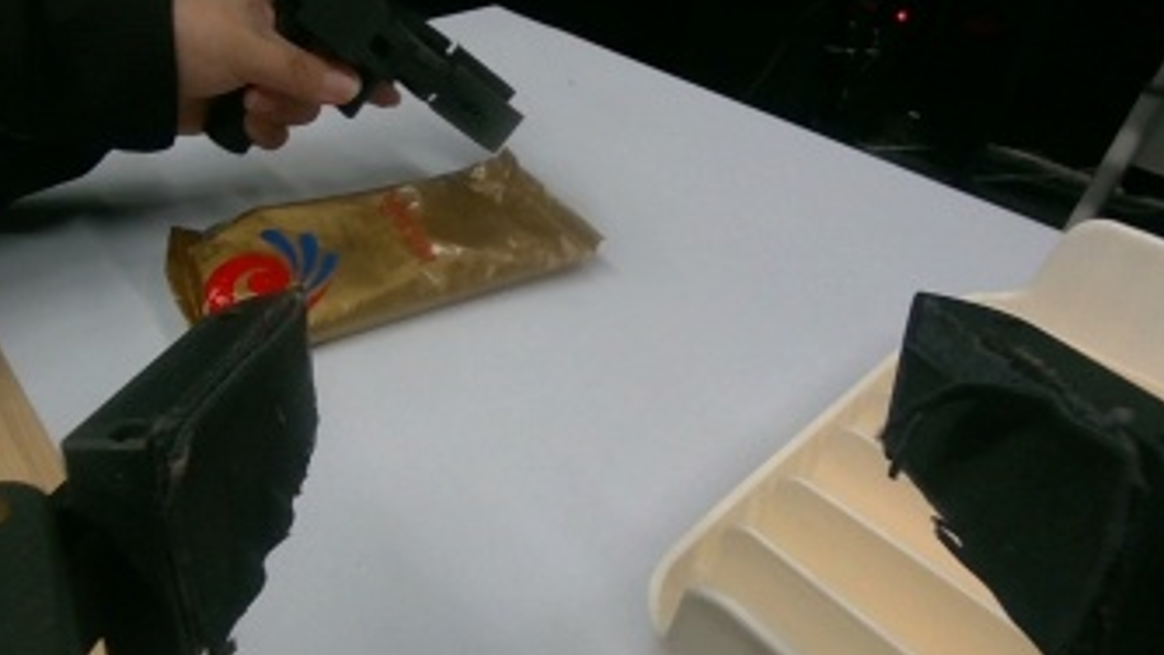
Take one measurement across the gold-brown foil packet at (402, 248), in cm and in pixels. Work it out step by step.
Actual span ~ 19.1 cm
Opposite edges: (180, 299), (571, 210)
Span in the image = sqrt((571 - 180)**2 + (299 - 210)**2) = 401 px
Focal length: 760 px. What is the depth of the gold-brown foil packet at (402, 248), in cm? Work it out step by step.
Depth = focal length * actual span / span in the image = 760 * 19.1 / 401 = 36.2 cm
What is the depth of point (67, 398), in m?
0.299
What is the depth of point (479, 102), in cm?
34.8
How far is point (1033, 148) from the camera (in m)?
1.968
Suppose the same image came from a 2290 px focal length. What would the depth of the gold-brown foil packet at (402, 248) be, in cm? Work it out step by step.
Depth = focal length * actual span / span in the image = 2290 * 19.1 / 401 = 109.1 cm
